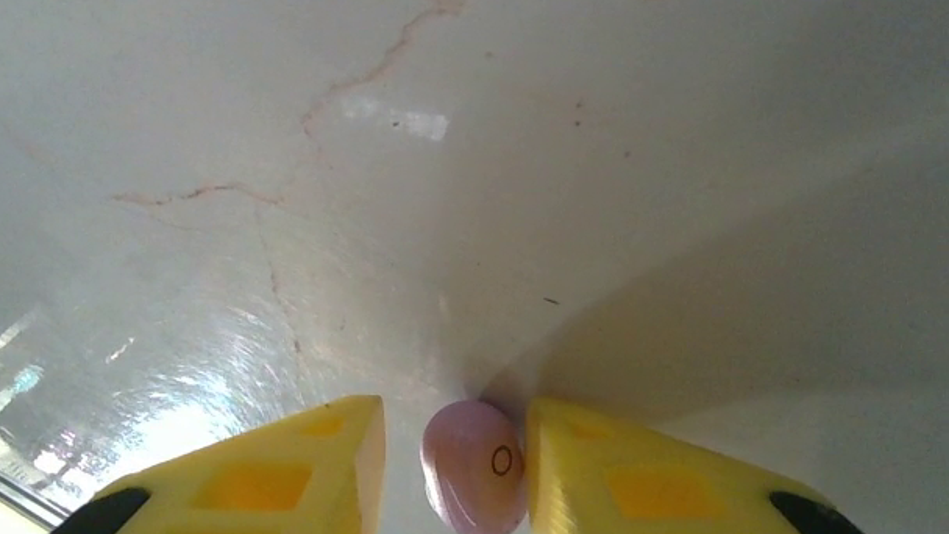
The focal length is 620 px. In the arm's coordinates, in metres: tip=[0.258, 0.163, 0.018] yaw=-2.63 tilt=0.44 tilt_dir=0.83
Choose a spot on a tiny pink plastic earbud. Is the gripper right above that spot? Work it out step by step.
Tiny pink plastic earbud: at (476, 473)
Spot straight below the gripper: (455, 423)
Error right in the picture ≈ 0.006 m
Error up in the picture ≈ -0.001 m
Picture right, in the arm's axes = (cos(yaw), sin(yaw)) = (cos(-2.63), sin(-2.63)) = (-0.872, -0.490)
Picture up, in the arm's axes = (-sin(yaw), cos(yaw)) = (0.490, -0.872)
Move = error right × picture right + error up × picture up = 0.006 × (-0.872, -0.490) + (-0.001) × (0.490, -0.872) = (-0.006, -0.002) m
Goal = tip + move = (0.258, 0.163) + (-0.006, -0.002) = (0.252, 0.161) m
Length of the move = √((-0.006)² + (-0.002)²) = 0.006 m
Lined up (within 0.02 m)? 0.006 < 0.02, so yes
